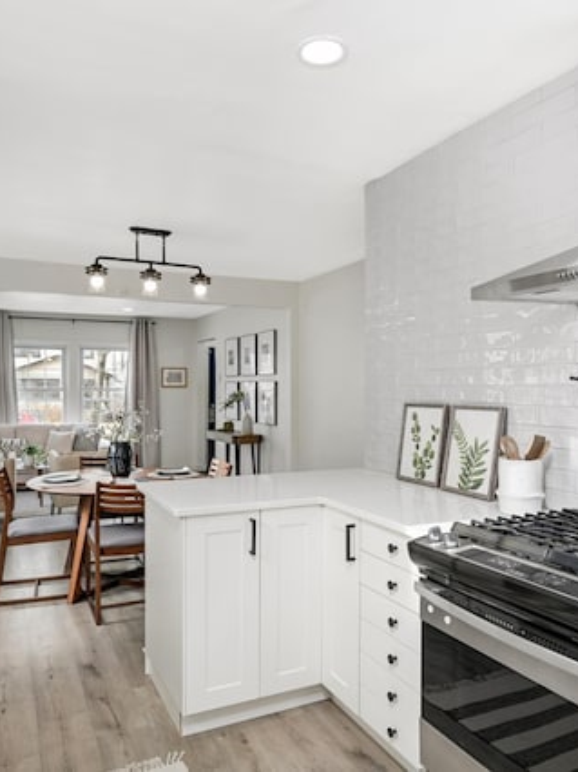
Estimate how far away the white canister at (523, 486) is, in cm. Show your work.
Edges: (521, 458), (521, 515)
Physical size ≈ 20.1 cm
Size in pixels = 515 − 458 = 57 px
Focal length ≈ 630 px
Depth = focal length × physical size / size in pixels = 630 × 20.1 / 57 = 222.2 cm
